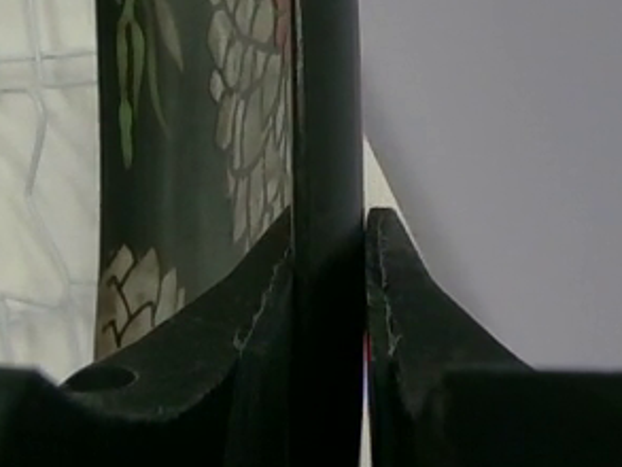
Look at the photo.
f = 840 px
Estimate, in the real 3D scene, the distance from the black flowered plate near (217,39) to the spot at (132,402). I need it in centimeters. The distance is about 12.8 centimetres.
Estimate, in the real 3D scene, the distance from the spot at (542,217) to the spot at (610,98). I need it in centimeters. The distance is about 9.5 centimetres.
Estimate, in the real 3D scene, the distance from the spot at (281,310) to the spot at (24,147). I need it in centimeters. The distance is about 30.2 centimetres.
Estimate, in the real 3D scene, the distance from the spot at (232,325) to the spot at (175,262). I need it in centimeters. The distance is about 13.5 centimetres.
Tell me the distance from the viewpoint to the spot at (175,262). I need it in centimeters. 22.5 centimetres from the camera.
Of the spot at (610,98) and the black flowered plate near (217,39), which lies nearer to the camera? That would be the black flowered plate near (217,39).
